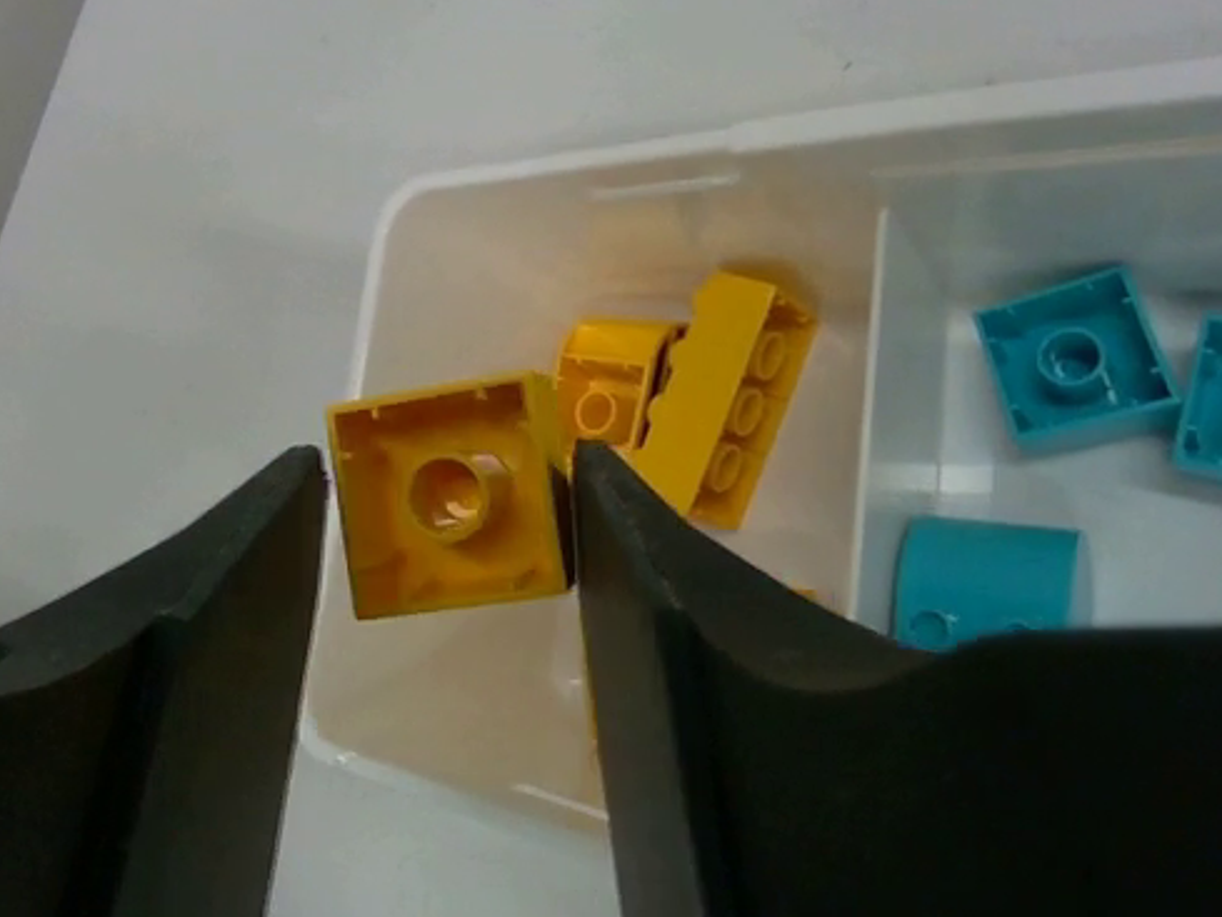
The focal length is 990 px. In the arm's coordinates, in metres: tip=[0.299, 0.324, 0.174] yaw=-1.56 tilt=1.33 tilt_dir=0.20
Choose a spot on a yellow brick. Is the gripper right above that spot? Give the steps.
Yellow brick: pixel (448, 495)
Spot straight below the gripper: (447, 464)
Error right in the image ≈ 0.004 m
Error up in the image ≈ -0.007 m
Image right, in the arm's axes = (cos(yaw), sin(yaw)) = (cos(-1.56), sin(-1.56)) = (0.011, -1.000)
Image up, in the arm's axes = (-sin(yaw), cos(yaw)) = (1.000, 0.011)
Move = error right × image right + error up × image up = 0.004 × (0.011, -1.000) + (-0.007) × (1.000, 0.011) = (-0.007, -0.004) m
New position = tip + move = (0.299, 0.324) + (-0.007, -0.004) = (0.292, 0.320) m
Length of the move = √((-0.007)² + (-0.004)²) = 0.008 m
Lined up (within 0.02 m)? 0.008 < 0.02, so yes
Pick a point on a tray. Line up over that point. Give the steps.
Tray: pixel (551, 178)
Spot straight below the gripper: (447, 464)
Error right in the image ≈ -0.015 m (measured in the arm's xy plane; from this camera angle, the point appears right of the landing spot)
Error up in the image ≈ 0.083 m
Image right, in the arm's axes = (cos(yaw), sin(yaw)) = (cos(-1.56), sin(-1.56)) = (0.011, -1.000)
Image up, in the arm's axes = (-sin(yaw), cos(yaw)) = (1.000, 0.011)
Move = error right × image right + error up × image up = -0.015 × (0.011, -1.000) + 0.083 × (1.000, 0.011) = (0.083, 0.016) m
New position = tip + move = (0.299, 0.324) + (0.083, 0.016) = (0.382, 0.340) m
Length of the move = √(0.083² + 0.016²) = 0.085 m
Lined up before moving (within 0.02 m)? 0.085 ≥ 0.02, so no
